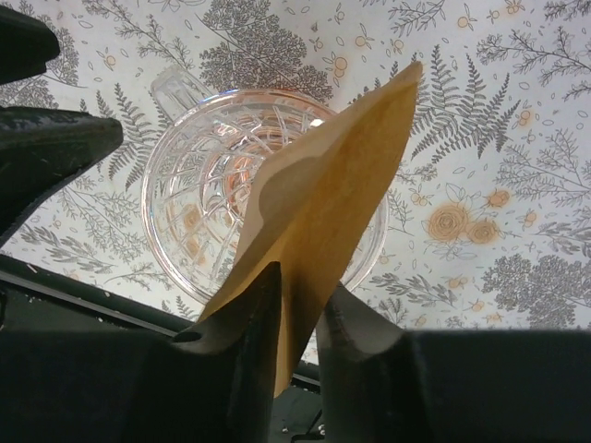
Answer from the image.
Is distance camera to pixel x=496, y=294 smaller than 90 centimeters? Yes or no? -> yes
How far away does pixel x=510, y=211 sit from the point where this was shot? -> 37.8 centimeters
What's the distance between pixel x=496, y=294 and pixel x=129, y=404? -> 46.6 centimeters
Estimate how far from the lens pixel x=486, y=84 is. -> 32.7 centimeters
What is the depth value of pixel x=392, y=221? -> 38.1 centimeters
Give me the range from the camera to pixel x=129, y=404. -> 3.0 centimeters
